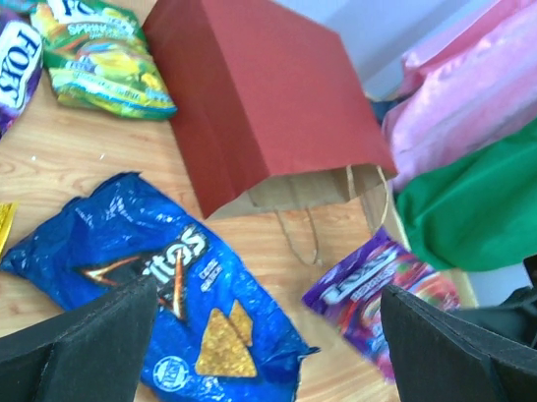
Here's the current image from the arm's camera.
Question: Reading across the image the way English is read, which one comes earlier, the purple packet at (346, 295) or the green packet at (97, 58)?
A) the purple packet
B) the green packet
Answer: B) the green packet

Question: If x runs from the photo's left edge rightward, is the purple packet at (346, 295)'s x minus the green packet at (97, 58)'s x positive?
A) yes
B) no
Answer: A) yes

